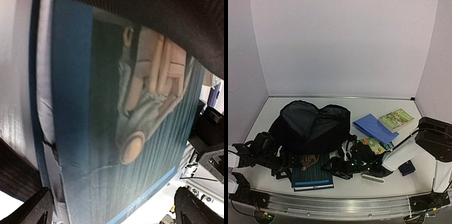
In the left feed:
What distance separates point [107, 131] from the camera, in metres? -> 0.086m
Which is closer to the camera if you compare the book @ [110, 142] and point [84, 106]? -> point [84, 106]
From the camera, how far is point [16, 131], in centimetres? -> 8.9cm
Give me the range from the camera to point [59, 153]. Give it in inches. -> 2.7in
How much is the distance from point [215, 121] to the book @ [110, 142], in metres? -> 0.204m
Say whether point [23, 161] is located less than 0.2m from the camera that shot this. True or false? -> true
